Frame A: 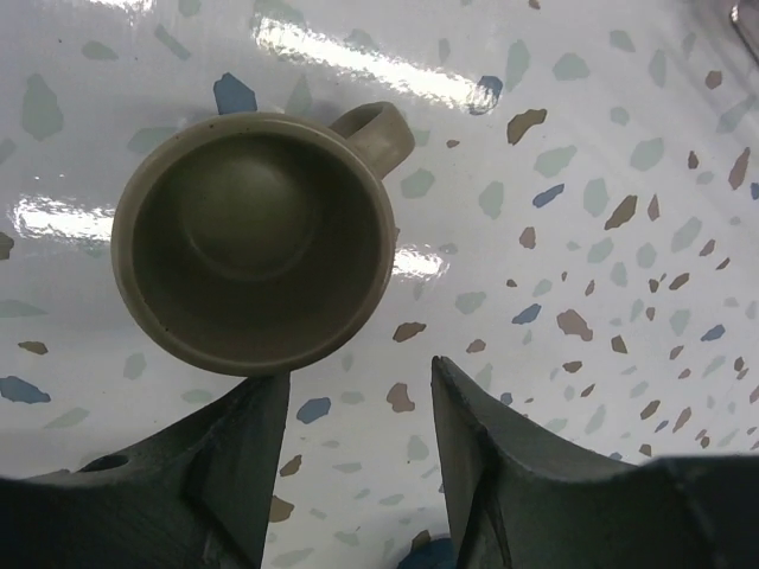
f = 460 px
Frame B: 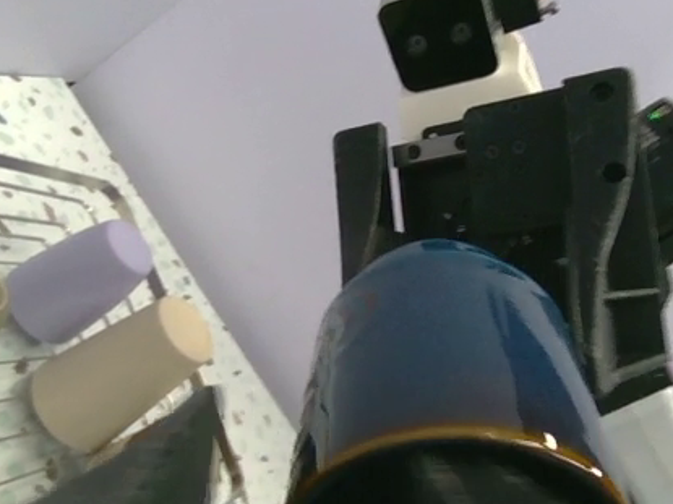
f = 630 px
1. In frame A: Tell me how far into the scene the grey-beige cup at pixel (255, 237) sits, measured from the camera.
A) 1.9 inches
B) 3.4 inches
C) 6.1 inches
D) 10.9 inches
C)
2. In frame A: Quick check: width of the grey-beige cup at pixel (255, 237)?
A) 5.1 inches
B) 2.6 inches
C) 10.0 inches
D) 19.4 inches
B)
